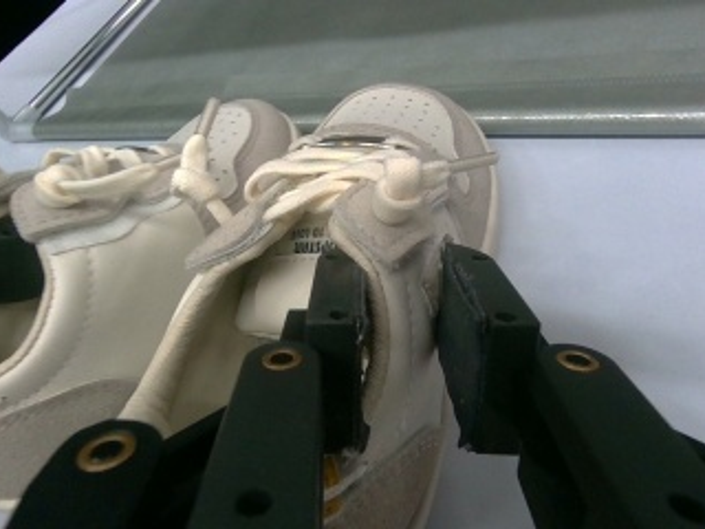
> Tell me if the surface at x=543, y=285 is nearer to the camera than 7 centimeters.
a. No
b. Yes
a
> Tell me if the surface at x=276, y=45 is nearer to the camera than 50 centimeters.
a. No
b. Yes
b
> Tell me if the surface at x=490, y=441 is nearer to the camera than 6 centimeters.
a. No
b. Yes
a
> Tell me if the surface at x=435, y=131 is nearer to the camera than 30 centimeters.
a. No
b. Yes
b
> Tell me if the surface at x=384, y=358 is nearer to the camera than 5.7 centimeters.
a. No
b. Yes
a
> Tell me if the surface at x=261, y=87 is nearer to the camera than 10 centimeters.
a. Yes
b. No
b
